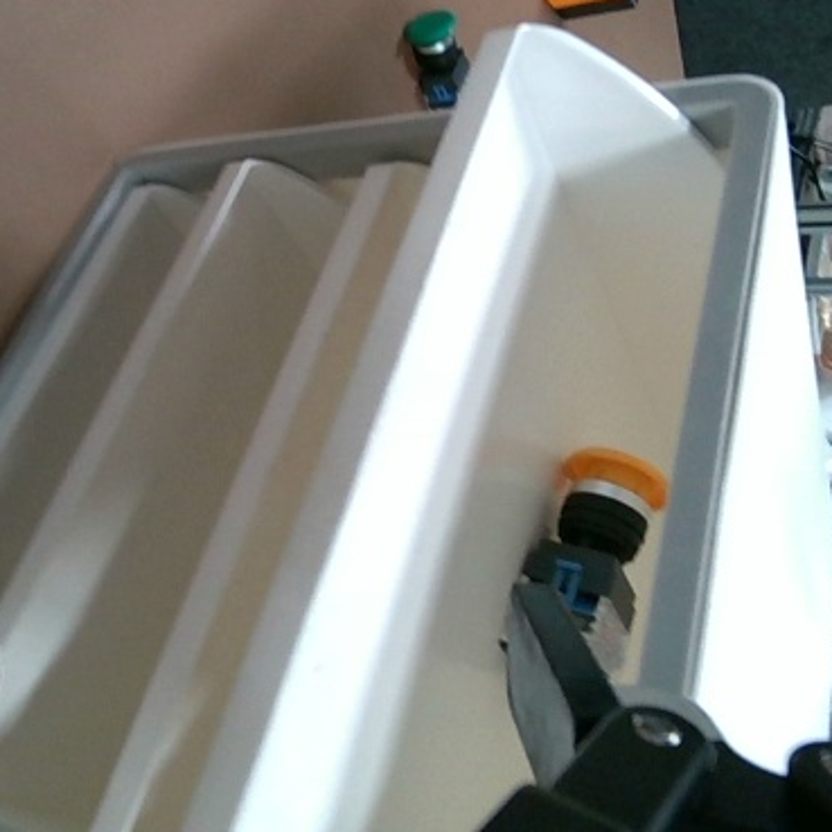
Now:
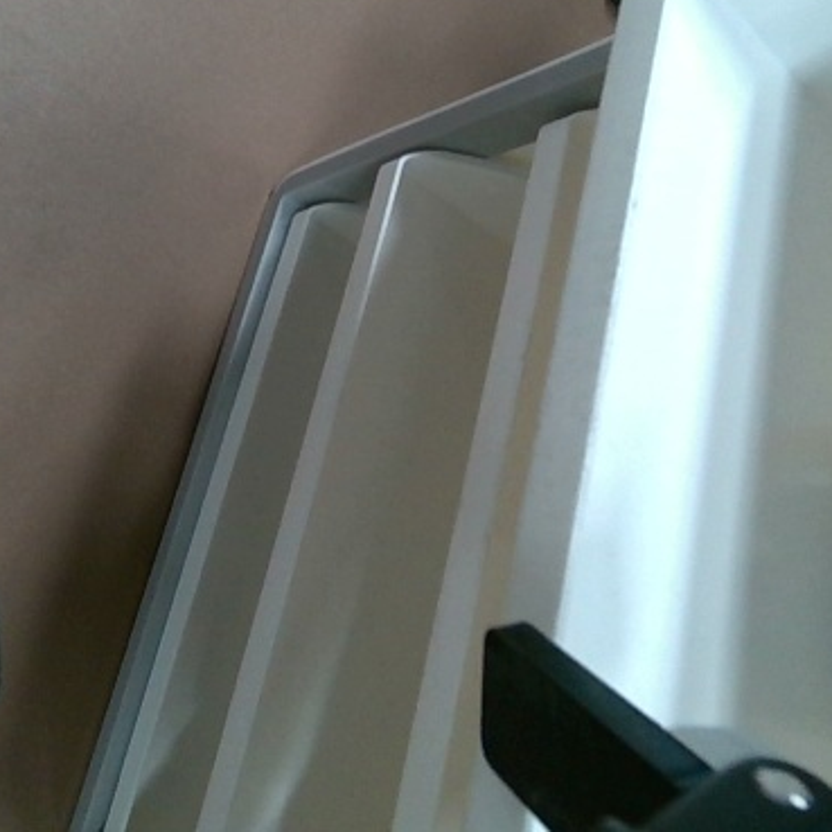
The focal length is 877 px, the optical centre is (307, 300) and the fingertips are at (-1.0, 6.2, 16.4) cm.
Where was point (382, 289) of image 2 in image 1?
[207, 271]
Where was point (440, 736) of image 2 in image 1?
[198, 634]
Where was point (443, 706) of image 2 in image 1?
[204, 614]
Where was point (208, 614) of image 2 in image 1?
out of view
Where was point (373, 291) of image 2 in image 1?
[199, 271]
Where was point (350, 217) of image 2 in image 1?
[182, 203]
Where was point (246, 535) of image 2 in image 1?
[30, 460]
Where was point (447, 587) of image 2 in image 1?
[218, 533]
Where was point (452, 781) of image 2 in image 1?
[204, 665]
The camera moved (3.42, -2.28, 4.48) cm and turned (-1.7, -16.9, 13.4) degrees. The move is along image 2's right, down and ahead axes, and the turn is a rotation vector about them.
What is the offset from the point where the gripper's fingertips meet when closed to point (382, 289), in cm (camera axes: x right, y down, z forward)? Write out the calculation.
In image 1: (207, 271)
Lens distortion: small
With the camera's turn undone = (207, 271) rotated by (1.7, 16.9, -13.4) degrees = (458, 238)
Parallax in x = 458 - 382 = 76 px
Pixels from centre = 458 - 307 = 151 px
Depth = (focal length * move right - pixels from centre * move ahead) / parallax = (877 * 3.42 - 151 * 4.48) / 76 = (2999.34 - 676.48) / 76 = 2322.86 / 76 = 30.6 cm
Right of the camera = (x - centre x) * depth / focal length = (382 - 307) * 30.6 / 877 = 2.6 cm
Down from the camera = (y - centre y) * depth / focal length = (289 - 300) * 30.6 / 877 = -0.4 cm
From the fingertips = (right, down, depth) - fingertips = (2.6, -0.4, 30.6) - (-1.0, 6.2, 16.4) = (3.6, -6.6, 14.2) cm
Between the fingers? no
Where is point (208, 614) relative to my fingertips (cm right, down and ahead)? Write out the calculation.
In image 1: out of view, so can't triangulate
Estimated depth ≈ 31.7 cm
Right of the camera = (x - centre x) * depth / focal length = (208 - 307) * 31.7 / 877 = -3.6 cm
Down from the camera = (y - centre y) * depth / focal length = (614 - 300) * 31.7 / 877 = 11.3 cm
From the fingertips = (right, down, depth) - fingertips = (-3.6, 11.3, 31.7) - (-1.0, 6.2, 16.4) = (-2.6, 5.1, 15.3) cm
Between the fingers? no
